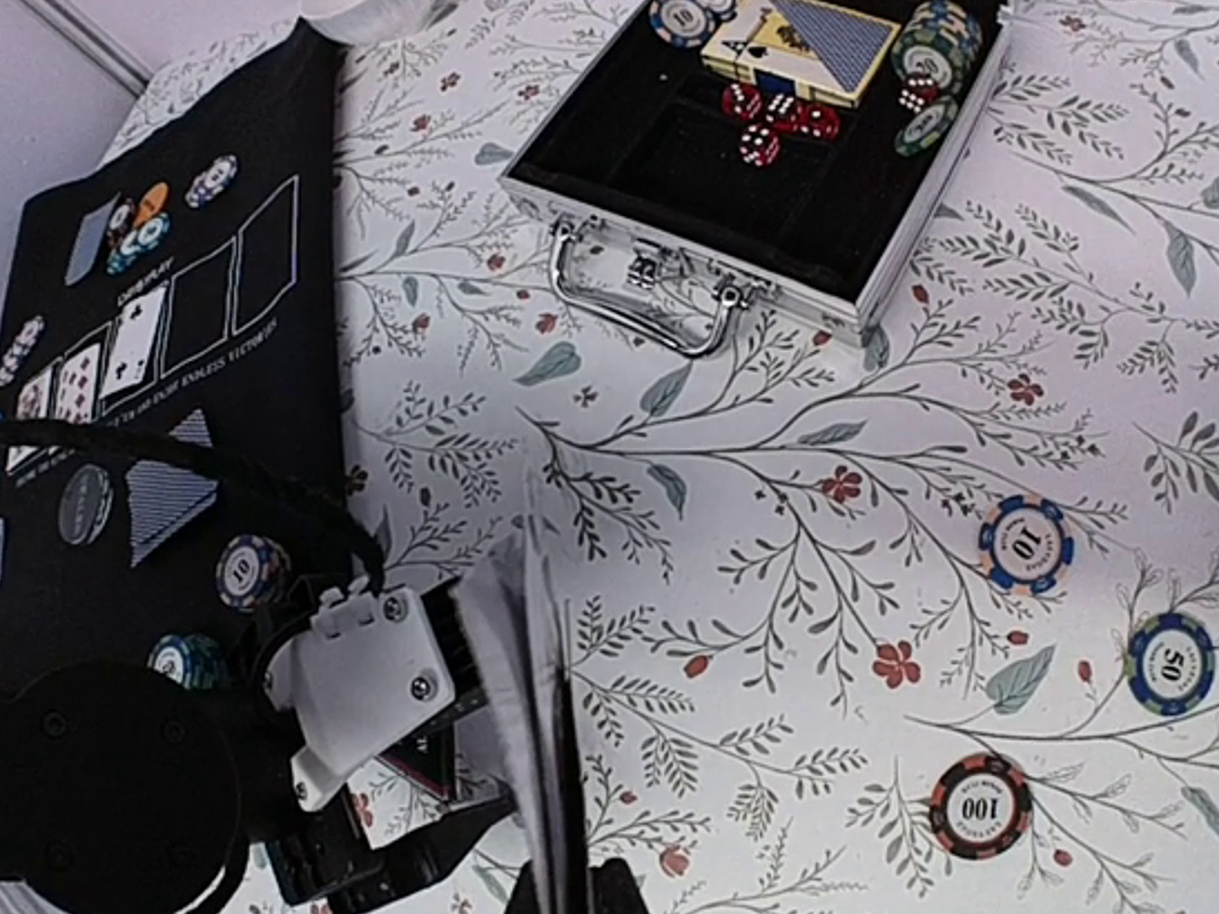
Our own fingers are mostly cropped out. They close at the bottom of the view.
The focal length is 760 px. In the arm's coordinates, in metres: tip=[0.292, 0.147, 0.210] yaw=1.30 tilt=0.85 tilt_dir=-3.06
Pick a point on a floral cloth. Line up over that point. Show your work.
Floral cloth: at (794, 643)
Where the gripper would land: (771, 795)
Gap right in the picture: about 0.013 m
Gap up in the picture: about 0.059 m
Picture right, in the arm's axes = (cos(yaw), sin(yaw)) = (cos(1.30), sin(1.30)) = (0.267, 0.964)
Picture up, in the arm's axes = (-sin(yaw), cos(yaw)) = (-0.964, 0.267)
Move = gap right * picture right + gap up * picture up = 0.013 * (0.267, 0.964) + 0.059 * (-0.964, 0.267) = (-0.053, 0.028) m
Target = tip + move = (0.292, 0.147) + (-0.053, 0.028) = (0.239, 0.175) m
Length of the move = sqrt((-0.053)^2 + 0.028^2) = 0.060 m
Lined up to begin with (within 0.02 m)? 0.060 >= 0.02, so no
